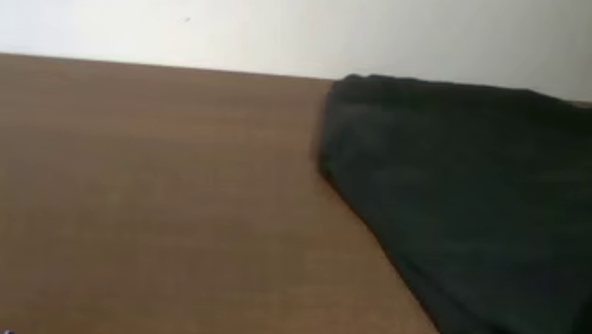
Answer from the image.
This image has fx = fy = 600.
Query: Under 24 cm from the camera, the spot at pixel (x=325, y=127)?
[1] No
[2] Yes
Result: 1
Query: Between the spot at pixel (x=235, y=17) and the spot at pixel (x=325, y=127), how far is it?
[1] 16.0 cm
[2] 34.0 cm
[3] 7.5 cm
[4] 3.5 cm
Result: 1
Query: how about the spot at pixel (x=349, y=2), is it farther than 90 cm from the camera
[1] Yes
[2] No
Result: 2
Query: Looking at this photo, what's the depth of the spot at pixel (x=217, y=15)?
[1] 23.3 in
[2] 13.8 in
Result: 1
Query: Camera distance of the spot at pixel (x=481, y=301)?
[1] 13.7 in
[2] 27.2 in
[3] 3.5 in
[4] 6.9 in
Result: 1
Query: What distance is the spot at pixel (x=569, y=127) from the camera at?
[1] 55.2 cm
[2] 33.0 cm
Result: 1
